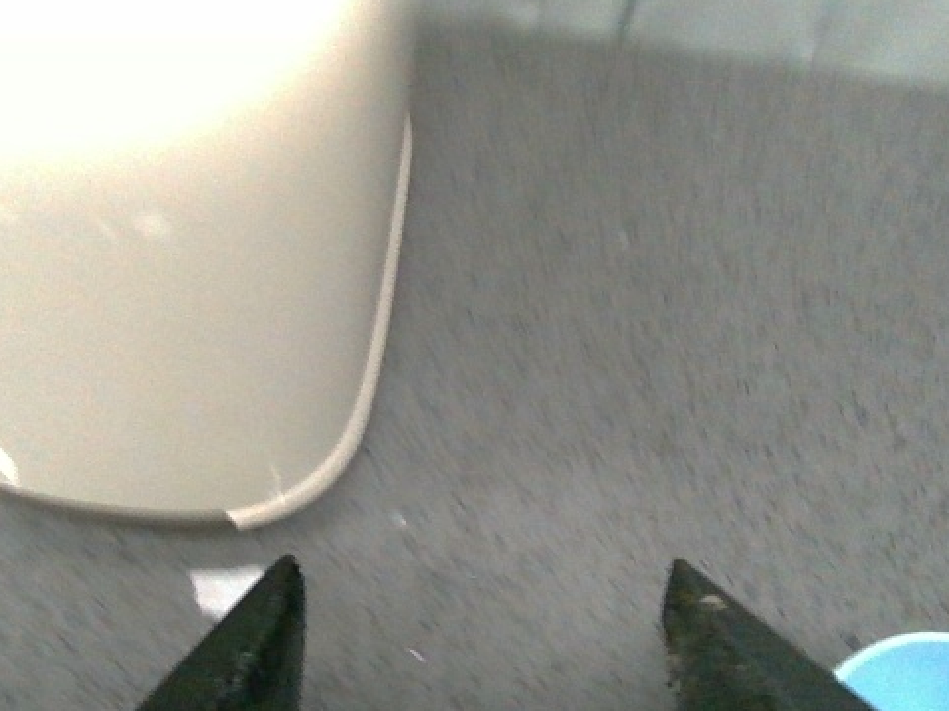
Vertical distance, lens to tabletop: 24.3 cm.
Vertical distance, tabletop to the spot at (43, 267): 13.3 cm.
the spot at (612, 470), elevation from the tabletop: 0.0 cm.
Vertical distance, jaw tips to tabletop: 14.8 cm.
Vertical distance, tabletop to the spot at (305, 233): 13.8 cm.
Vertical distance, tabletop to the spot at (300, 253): 13.5 cm.
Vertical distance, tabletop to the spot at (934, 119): 2.0 cm.
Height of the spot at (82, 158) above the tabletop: 15.5 cm.
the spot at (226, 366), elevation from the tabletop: 10.7 cm.
